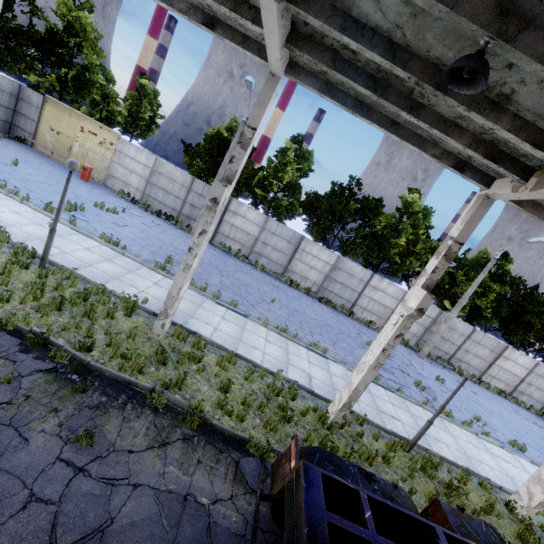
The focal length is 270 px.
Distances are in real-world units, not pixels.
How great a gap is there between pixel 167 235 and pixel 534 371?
97.7 ft

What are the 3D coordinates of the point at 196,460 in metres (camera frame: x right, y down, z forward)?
(-1.48, 3.71, 5.36)

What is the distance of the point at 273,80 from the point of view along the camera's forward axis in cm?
640

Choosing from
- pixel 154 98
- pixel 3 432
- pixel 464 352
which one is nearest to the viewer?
pixel 3 432

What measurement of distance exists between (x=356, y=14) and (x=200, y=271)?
12.0 metres

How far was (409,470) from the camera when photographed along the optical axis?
26.8ft

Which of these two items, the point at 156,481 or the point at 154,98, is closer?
the point at 156,481

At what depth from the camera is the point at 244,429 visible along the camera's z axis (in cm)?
658

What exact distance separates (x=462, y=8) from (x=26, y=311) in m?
9.74

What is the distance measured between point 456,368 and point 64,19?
42.3 metres

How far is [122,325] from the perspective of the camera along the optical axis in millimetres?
7766

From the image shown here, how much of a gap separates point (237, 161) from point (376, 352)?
21.1 ft

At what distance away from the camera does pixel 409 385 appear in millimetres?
14273

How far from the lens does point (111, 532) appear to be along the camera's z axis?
3.86m

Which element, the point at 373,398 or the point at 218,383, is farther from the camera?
the point at 373,398

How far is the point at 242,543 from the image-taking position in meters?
4.50

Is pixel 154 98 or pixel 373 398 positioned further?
pixel 154 98

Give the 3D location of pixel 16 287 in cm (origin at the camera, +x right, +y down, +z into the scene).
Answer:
(-668, 41, 711)

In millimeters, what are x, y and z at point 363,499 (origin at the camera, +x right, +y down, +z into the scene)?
(1461, 3634, 4348)

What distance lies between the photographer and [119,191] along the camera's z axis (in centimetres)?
1992

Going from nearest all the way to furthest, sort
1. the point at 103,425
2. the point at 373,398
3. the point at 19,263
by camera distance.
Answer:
the point at 103,425 < the point at 19,263 < the point at 373,398

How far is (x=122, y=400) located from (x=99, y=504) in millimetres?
1927

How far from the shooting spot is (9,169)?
14.2 meters
